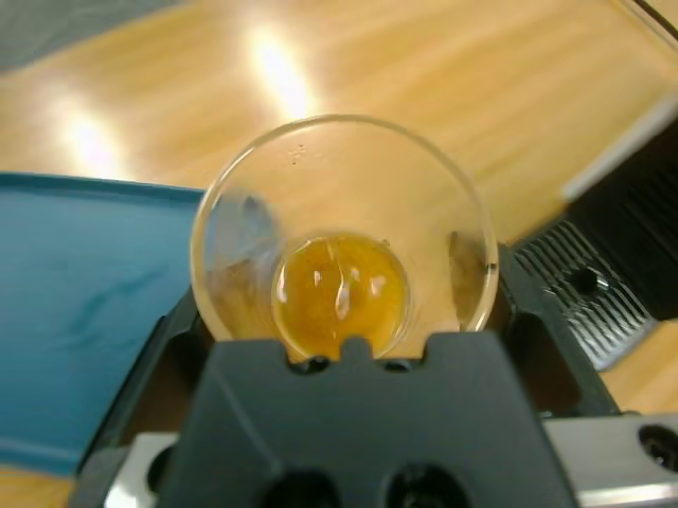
Which is closer to where the photo was taken from, the blue tray located at <85, 307> or pixel <200, 82>?
Answer: the blue tray located at <85, 307>
In this photo, does pixel <71, 214> lie less than 30 centimeters from the point the shot was taken from?
Answer: yes
How far is pixel <54, 57> located from the blue tray located at <85, 307>? A rough figure will do.
Answer: around 22 centimeters
Check: pixel <54, 57> nearer than 50 centimeters to camera?
Answer: yes
nearer the camera? pixel <76, 171> or pixel <16, 422>
Answer: pixel <16, 422>
For this photo, is pixel <436, 354> or pixel <68, 107> closer to the camera?
Answer: pixel <436, 354>
